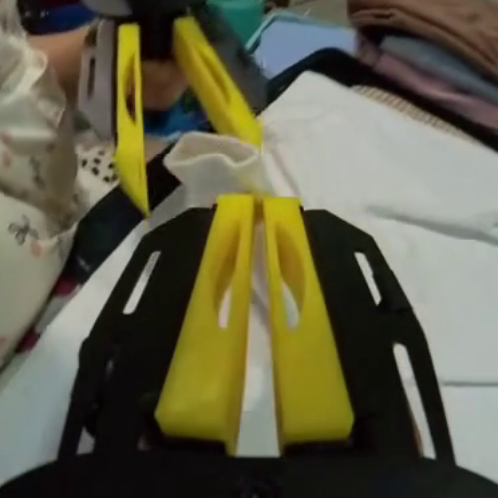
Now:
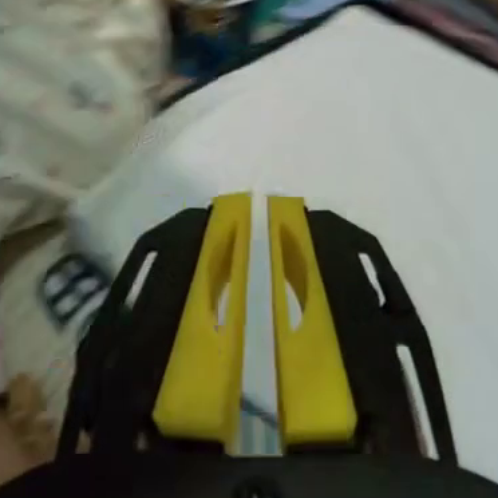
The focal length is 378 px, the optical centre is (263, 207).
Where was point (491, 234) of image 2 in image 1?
[494, 382]
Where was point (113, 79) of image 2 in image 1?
out of view
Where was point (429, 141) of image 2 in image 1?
[413, 257]
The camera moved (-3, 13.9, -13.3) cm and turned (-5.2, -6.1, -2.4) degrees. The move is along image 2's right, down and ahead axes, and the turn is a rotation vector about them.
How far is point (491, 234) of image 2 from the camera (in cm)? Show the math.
Match in image 1: (494, 382)
Lens distortion: too large to triangulate
Depth by eye ≈ 47.7 cm
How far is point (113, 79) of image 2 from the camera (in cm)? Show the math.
Match in image 1: out of view, so can't triangulate
Depth by eye ≈ 42.9 cm
